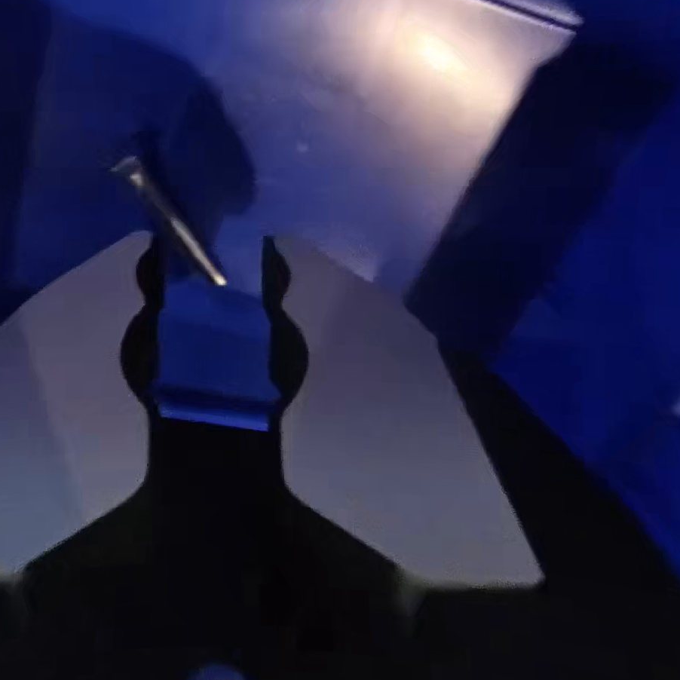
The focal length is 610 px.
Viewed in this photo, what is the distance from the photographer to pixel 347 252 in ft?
0.551

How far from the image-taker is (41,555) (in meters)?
0.062

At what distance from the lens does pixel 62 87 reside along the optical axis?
120 mm

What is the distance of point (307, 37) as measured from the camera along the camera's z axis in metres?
0.129

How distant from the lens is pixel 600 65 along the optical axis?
0.154 m

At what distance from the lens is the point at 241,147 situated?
14.1cm

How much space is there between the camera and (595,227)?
0.180 m

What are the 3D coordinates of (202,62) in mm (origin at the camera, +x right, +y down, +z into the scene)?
(-31, -62, 126)

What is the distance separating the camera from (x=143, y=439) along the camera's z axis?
0.249 feet

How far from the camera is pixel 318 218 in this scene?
0.521ft

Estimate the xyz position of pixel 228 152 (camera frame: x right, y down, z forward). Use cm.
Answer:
(-2.8, -4.6, 14.1)
